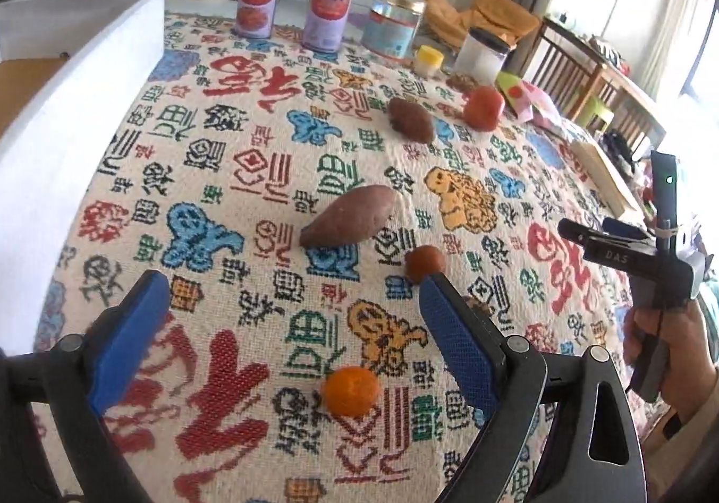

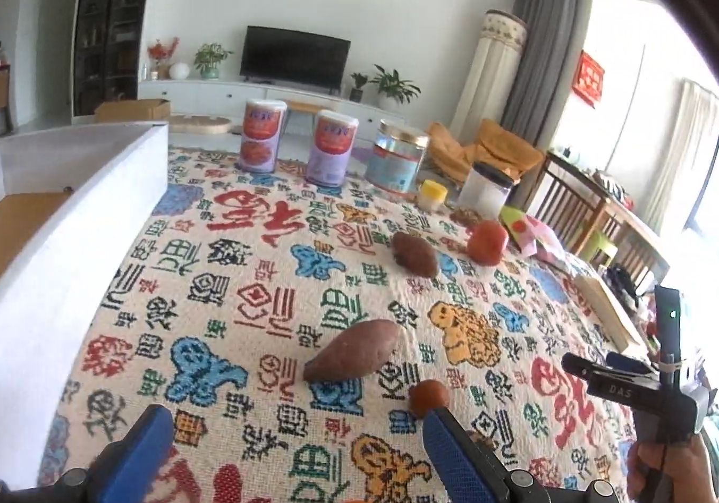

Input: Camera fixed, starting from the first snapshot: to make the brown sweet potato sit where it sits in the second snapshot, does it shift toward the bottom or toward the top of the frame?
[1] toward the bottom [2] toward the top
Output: 1
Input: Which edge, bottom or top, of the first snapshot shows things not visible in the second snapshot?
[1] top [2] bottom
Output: 2
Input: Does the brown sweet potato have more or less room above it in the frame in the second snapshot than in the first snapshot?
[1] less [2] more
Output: 2
